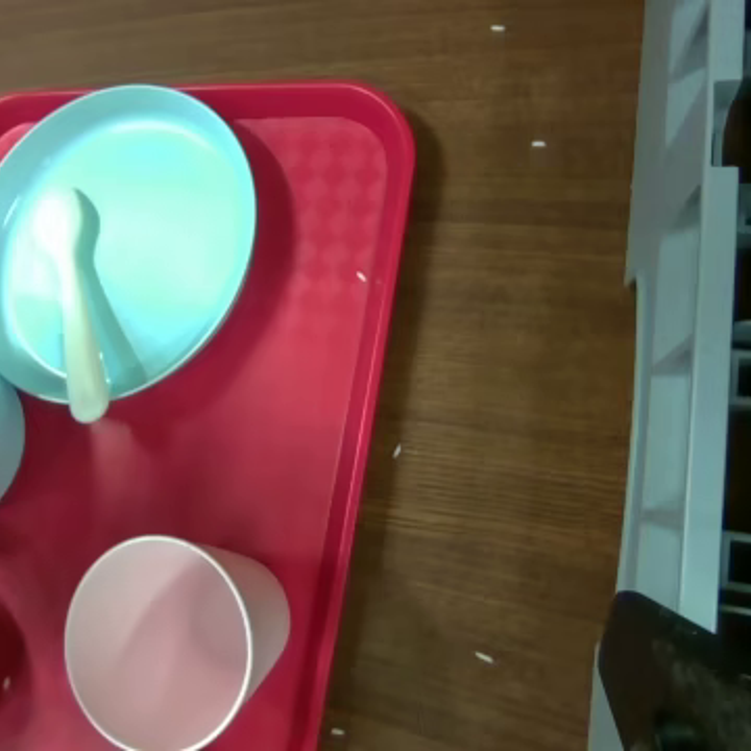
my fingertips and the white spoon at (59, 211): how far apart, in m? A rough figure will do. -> ~0.36 m
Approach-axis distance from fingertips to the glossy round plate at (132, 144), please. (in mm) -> ~345 mm
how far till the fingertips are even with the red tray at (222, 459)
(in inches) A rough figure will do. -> ~9 in
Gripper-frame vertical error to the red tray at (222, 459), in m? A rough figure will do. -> down 0.11 m
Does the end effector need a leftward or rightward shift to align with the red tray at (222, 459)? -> left
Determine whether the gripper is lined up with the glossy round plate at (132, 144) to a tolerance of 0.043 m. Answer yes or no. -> no
